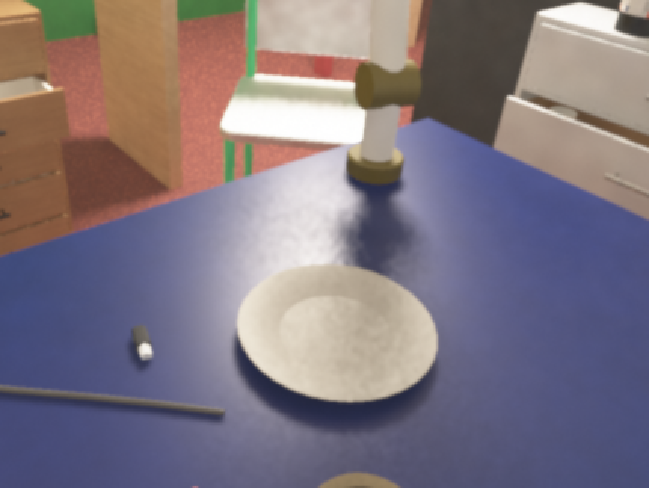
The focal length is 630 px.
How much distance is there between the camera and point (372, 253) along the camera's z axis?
900 millimetres

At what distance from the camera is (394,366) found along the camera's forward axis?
2.323 feet

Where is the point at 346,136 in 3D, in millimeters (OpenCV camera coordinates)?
(55, -267, 1568)

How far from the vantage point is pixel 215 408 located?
63.8 centimetres

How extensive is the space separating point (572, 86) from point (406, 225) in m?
0.659

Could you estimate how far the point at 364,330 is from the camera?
760 mm

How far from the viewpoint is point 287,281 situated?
31.73 inches

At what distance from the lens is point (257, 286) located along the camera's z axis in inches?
30.97

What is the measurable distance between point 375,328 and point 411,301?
6.3 cm

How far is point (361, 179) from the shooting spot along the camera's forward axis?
1061 mm

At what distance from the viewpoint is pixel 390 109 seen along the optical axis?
100.7 cm

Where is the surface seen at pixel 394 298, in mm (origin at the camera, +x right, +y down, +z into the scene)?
(88, 68, 801)

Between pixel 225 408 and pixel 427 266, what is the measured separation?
0.368 meters

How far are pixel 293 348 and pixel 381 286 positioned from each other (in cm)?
15.7
